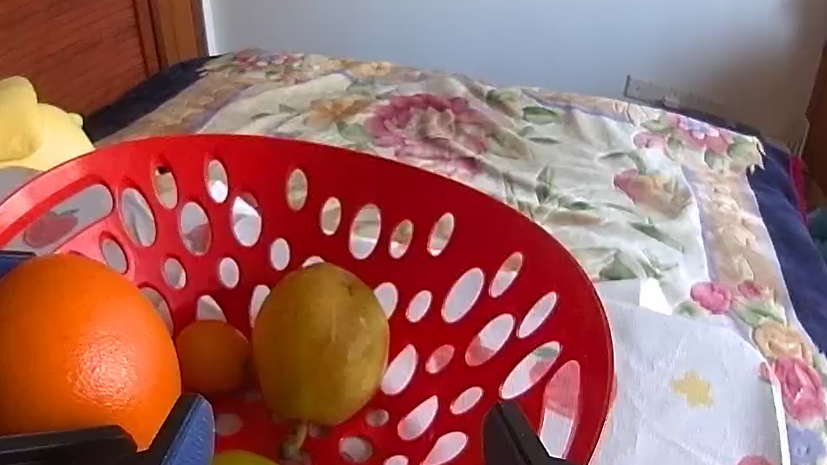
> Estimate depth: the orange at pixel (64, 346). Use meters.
0.140 meters
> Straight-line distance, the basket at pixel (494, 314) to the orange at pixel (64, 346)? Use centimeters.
15.7 centimeters
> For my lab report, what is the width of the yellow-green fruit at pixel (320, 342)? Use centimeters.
5.7 centimeters
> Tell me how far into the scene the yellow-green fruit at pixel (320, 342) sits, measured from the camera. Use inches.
8.4 inches
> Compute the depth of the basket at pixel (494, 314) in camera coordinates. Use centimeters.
20.8 centimeters
